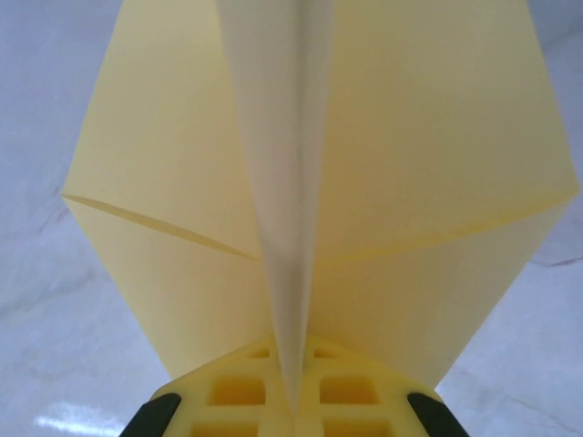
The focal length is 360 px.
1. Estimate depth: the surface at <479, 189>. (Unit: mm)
125
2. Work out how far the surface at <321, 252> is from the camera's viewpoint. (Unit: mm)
127
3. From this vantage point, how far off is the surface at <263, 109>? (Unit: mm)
125
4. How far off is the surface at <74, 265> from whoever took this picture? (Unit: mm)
148
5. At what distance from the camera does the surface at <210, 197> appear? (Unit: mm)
133
